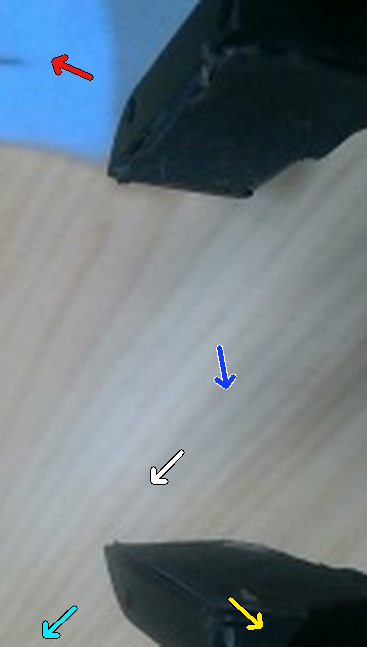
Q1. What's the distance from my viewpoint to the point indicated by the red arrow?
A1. Depth: 191 mm.

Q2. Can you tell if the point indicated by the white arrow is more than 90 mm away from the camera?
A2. yes

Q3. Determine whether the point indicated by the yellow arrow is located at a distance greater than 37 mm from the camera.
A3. yes

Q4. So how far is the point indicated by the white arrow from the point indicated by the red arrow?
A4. roughly 114 mm

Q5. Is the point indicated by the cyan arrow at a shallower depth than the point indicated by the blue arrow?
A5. no

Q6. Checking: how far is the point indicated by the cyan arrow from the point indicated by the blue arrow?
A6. Just about 101 mm.

